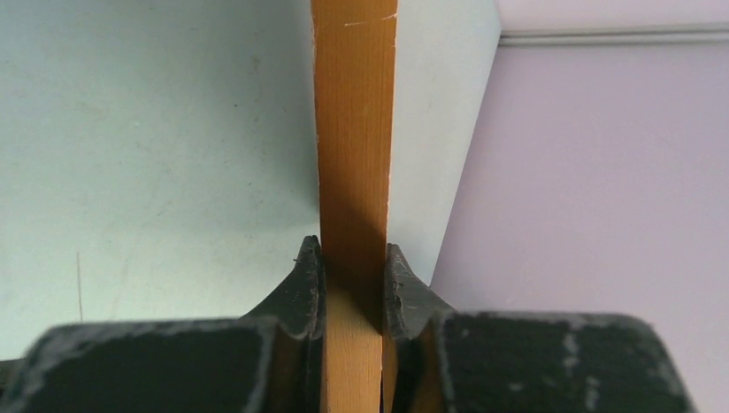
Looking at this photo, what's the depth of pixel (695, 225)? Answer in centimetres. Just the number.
67.4
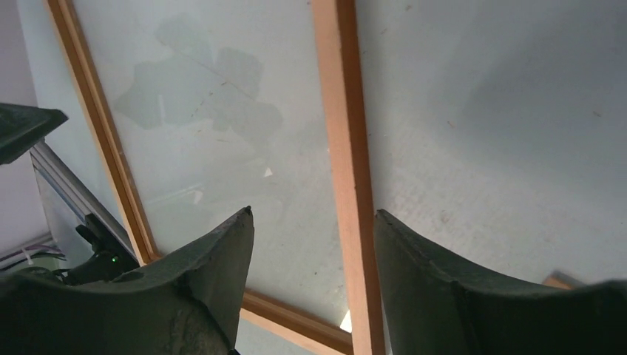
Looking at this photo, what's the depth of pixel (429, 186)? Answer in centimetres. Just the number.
17.5
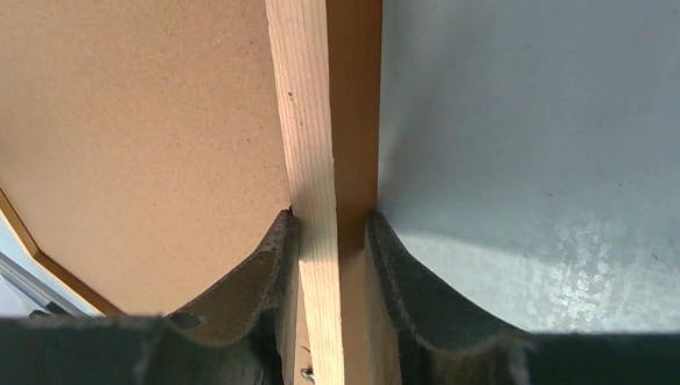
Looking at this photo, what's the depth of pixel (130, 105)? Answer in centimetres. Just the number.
18.4
